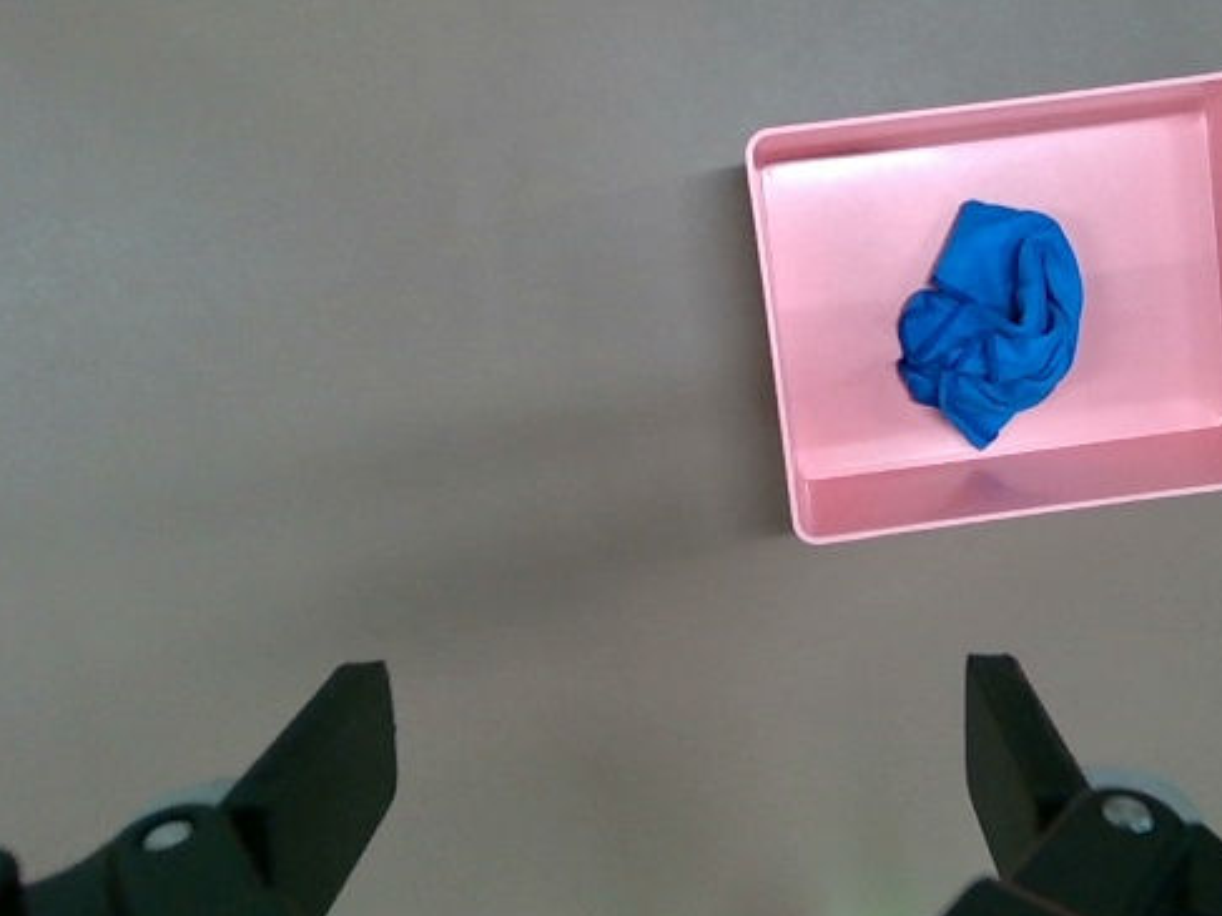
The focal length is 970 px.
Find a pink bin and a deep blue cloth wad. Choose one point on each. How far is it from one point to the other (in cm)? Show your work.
Pink bin: pixel (1175, 181), depth ≈ 64.6 cm
Deep blue cloth wad: pixel (992, 332), depth ≈ 60.8 cm
Gap in the image plane ≈ 16.7 cm
Depth gap = 64.6 - 60.8 = 3.8 cm
Total distance = sqrt(gap in the image plane^2 + depth gap^2) = sqrt(16.7^2 + 3.8^2) = 17.1 cm
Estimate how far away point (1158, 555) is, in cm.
67.5
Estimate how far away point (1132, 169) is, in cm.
64.5
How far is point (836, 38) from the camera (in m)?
0.64
